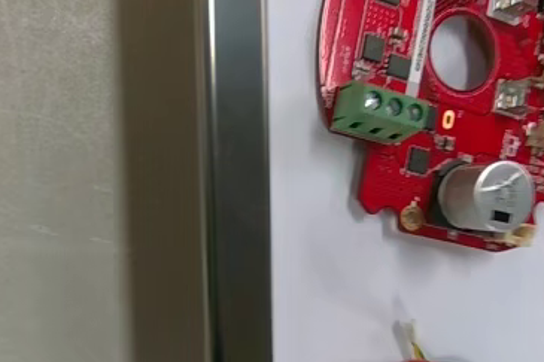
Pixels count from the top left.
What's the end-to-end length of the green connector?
about 0.8 inches
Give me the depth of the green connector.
about 4.9 inches
